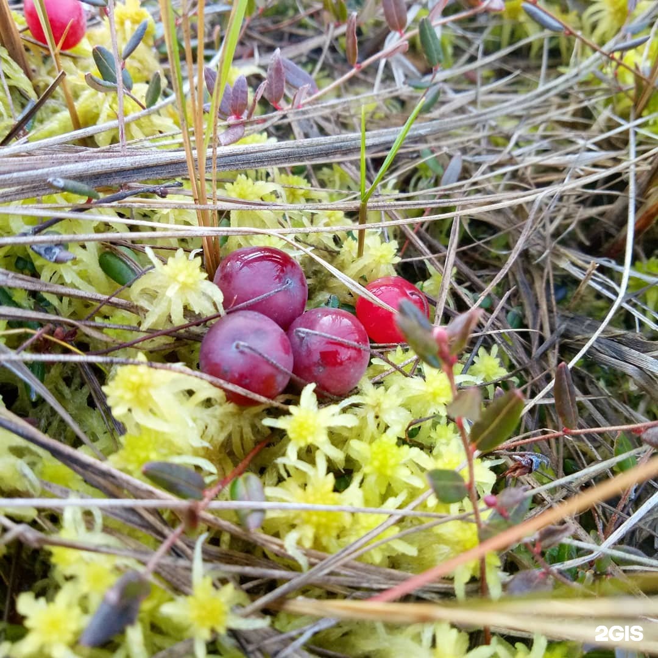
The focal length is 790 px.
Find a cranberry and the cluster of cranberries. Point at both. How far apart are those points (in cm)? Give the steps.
Cranberry: pixel (247, 354), depth ≈ 9.9 cm
Cluster of cranberries: pixel (290, 329), depth ≈ 10.9 cm
Offset in the image plane ≈ 0.6 cm
Depth offset = 10.9 - 9.9 = 1.0 cm
Total distance = √(offset in the image plane² + depth offset²) = √(0.6² + 1.0²) = 1.2 cm
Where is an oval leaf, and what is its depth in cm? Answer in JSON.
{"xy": [116, 609], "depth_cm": 8.3}
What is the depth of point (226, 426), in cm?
10.5
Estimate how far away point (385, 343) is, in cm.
12.1
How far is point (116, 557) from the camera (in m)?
0.091
